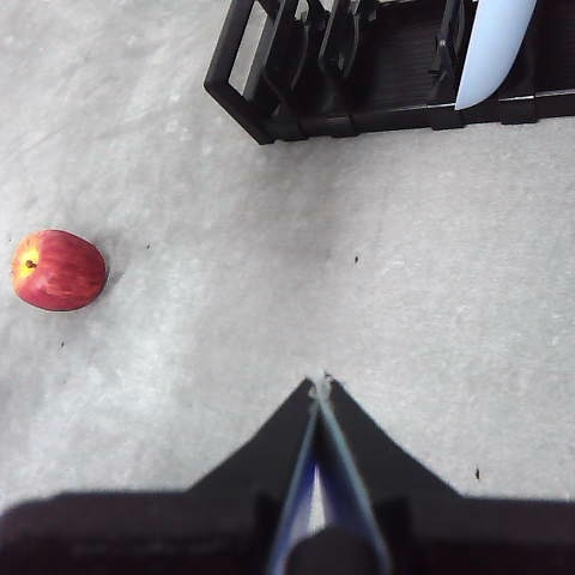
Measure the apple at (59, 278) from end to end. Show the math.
True span ≈ 7.1 cm
Edge pixels: (59, 230), (59, 310)
Span in pixels = 310 - 230 = 80 px
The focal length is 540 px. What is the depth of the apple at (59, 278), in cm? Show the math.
Depth = focal length · true span / span in pixels = 540 · 7.1 / 80 = 47.9 cm
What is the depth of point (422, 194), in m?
0.388
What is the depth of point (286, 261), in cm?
42.2
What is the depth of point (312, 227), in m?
0.422
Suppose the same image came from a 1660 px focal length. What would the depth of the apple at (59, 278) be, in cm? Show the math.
Depth = focal length · true span / span in pixels = 1660 · 7.1 / 80 = 147.3 cm
